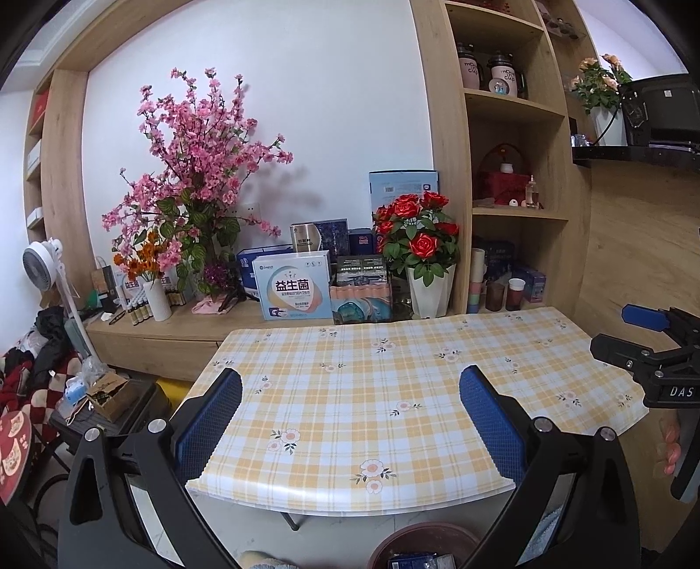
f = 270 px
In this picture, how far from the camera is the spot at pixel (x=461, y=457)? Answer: About 375 mm.
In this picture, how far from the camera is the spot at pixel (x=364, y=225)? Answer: About 1131 mm.
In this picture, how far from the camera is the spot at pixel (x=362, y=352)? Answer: About 714 mm.
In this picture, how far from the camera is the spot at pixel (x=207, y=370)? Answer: About 665 mm.
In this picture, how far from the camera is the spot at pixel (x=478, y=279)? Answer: About 842 mm.
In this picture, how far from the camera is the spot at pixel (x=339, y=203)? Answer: About 1105 mm.
